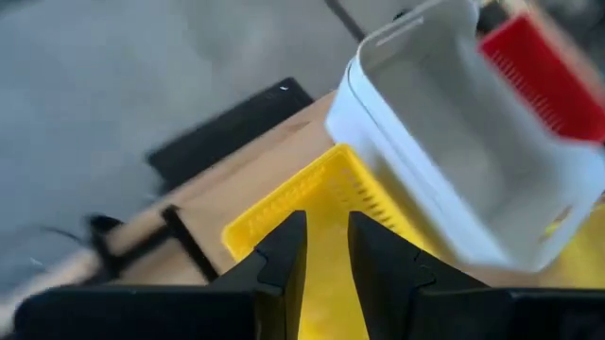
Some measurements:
L/R offset from the gripper to the red basket at (560, 97): right 277mm
Euclidean distance to the yellow basket at (335, 188) from fingertips: 171mm
remaining stroke from the jaw tips to the red basket at (560, 97): 254mm
